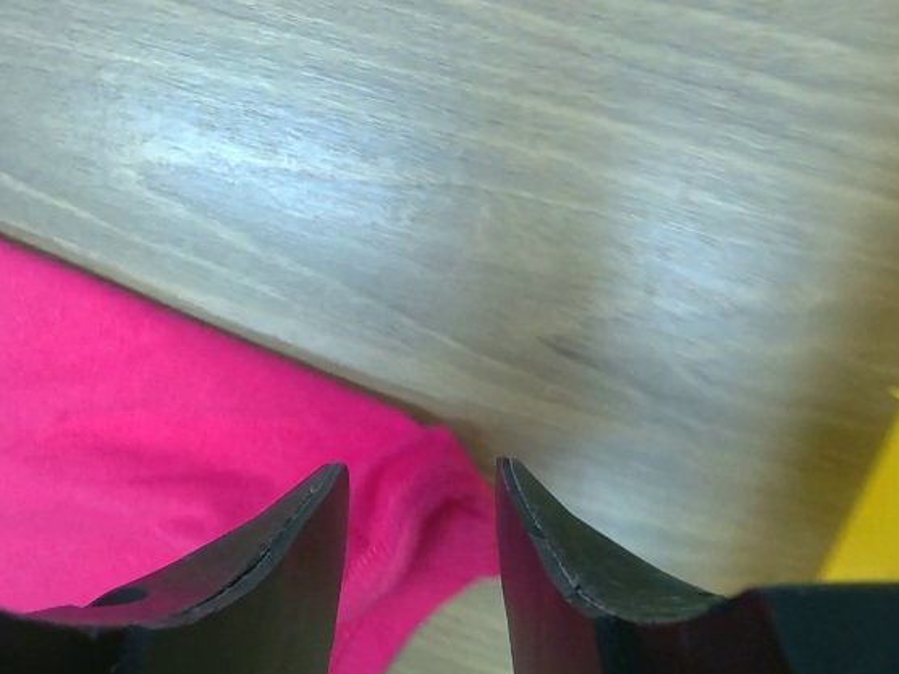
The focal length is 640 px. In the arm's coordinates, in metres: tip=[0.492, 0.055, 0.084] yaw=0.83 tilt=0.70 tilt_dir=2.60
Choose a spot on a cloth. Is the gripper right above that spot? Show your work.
Cloth: pixel (104, 432)
Spot straight below the gripper: (452, 427)
Offset right in the picture ≈ -0.115 m
Offset up in the picture ≈ -0.003 m
Picture right, in the arm's axes = (cos(yaw), sin(yaw)) = (cos(0.83), sin(0.83)) = (0.675, 0.738)
Picture up, in the arm's axes = (-sin(yaw), cos(yaw)) = (-0.738, 0.675)
Move = offset right × picture right + offset up × picture up = -0.115 × (0.675, 0.738) + (-0.003) × (-0.738, 0.675) = (-0.075, -0.087) m
Goal = tip + move = (0.492, 0.055) + (-0.075, -0.087) = (0.417, -0.032) m
Distance to move = √((-0.075)² + (-0.087)²) = 0.115 m
Lined up (within 0.02 m)? 0.115 ≥ 0.02, so no
